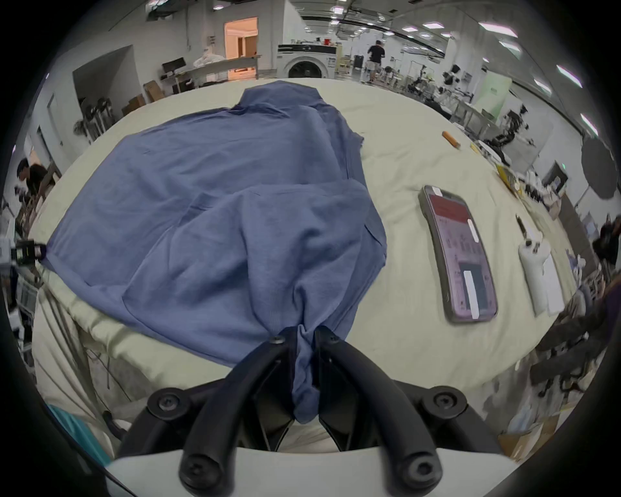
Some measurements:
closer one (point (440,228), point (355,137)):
Point (440,228).
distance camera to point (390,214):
18.1 cm.
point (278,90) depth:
30.3 cm.
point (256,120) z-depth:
29.1 cm.
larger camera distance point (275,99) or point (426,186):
Point (275,99).
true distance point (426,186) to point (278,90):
36.5 cm.
